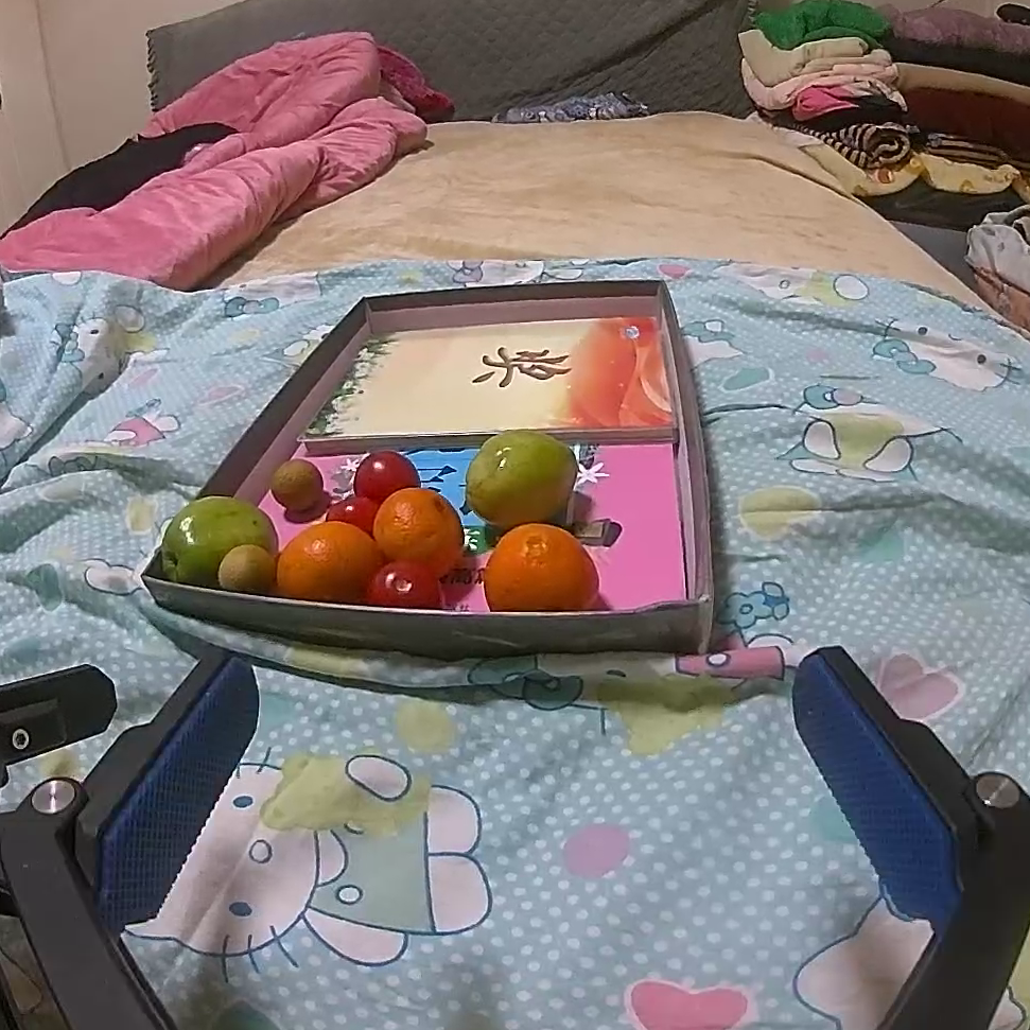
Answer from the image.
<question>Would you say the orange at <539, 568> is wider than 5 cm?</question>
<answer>No</answer>
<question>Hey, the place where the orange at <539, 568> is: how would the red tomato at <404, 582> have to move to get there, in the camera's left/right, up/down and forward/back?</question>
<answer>Right 4.7 cm, then up 0.7 cm, then back 0.9 cm</answer>
